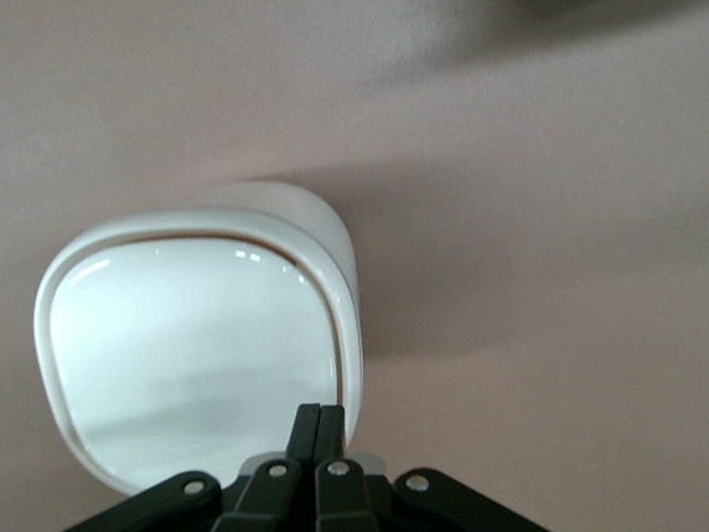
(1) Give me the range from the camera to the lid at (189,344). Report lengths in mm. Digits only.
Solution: 181
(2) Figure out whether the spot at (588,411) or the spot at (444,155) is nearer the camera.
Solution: spot at (444,155)
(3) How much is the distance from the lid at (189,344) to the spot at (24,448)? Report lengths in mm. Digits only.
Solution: 273
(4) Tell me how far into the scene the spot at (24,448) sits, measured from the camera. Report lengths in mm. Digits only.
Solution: 354
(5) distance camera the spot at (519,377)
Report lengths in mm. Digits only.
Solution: 326
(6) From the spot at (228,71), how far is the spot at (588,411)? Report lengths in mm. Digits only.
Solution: 323
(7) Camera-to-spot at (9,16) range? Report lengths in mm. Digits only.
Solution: 262
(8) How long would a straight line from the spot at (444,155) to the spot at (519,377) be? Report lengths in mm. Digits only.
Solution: 160
